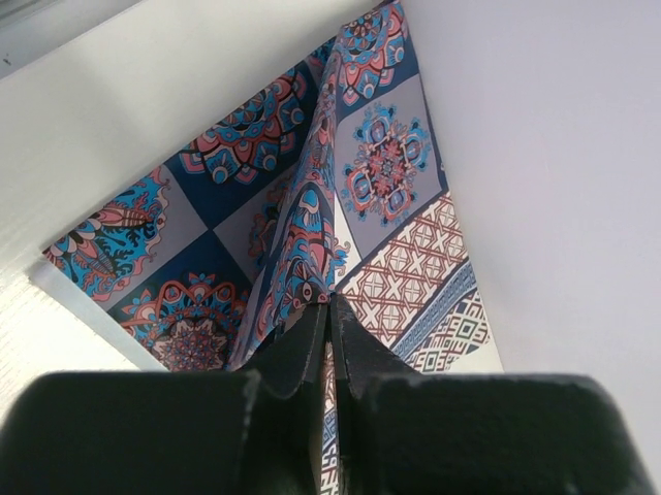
Question: Depth comparison between point (433, 48) and point (589, 340): which is farther?
Answer: point (589, 340)

Question: Say how far point (433, 48) is from point (104, 64).
Answer: about 0.24 m

Question: point (386, 50) vs point (152, 107), which is further away
Answer: point (386, 50)

Question: Distance from point (152, 107) to point (589, 340)?
Answer: about 0.48 m

Question: If you stretched a string from point (386, 50) straight to point (279, 41), how long would it be?
Answer: about 0.09 m

Question: Say the depth of point (637, 261).
Answer: about 0.34 m

Question: 0.15 m: is point (279, 41) farther than that from the camera? Answer yes or no.
Answer: yes

